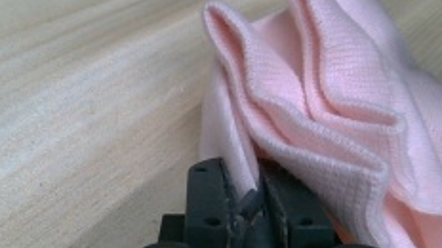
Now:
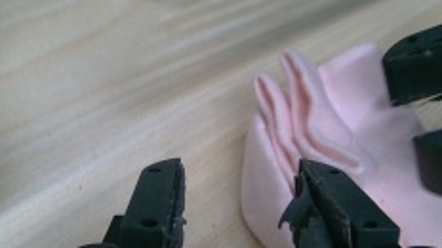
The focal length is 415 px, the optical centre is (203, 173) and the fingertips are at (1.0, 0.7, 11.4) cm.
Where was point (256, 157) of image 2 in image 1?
[216, 129]
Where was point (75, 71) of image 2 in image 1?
out of view
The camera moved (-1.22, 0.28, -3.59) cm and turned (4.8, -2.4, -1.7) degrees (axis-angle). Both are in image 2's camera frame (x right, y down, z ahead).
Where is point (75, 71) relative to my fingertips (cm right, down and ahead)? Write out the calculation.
In image 1: out of view, so can't triangulate
Depth by eye: about 15.5 cm
Right of the camera = (x - centre x) * depth / focal length = (75 - 203) * 15.5 / 415 = -4.8 cm
Down from the camera = (y - centre y) * depth / focal length = (71 - 173) * 15.5 / 415 = -3.8 cm
Offset = (right, down, depth) - fingertips = (-4.8, -3.8, 15.5) - (1.0, 0.7, 11.4) = (-5.8, -4.5, 4.1) cm
Would the fingertips close on that exact spot? no
